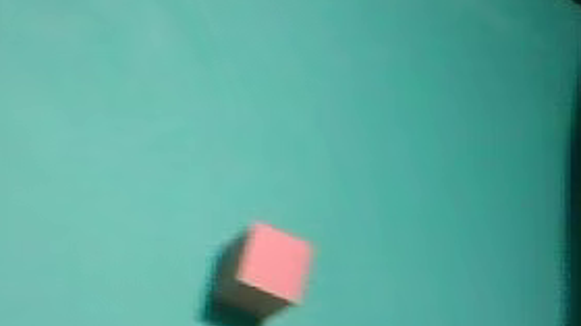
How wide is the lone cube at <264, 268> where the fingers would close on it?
Approximately 1.5in.
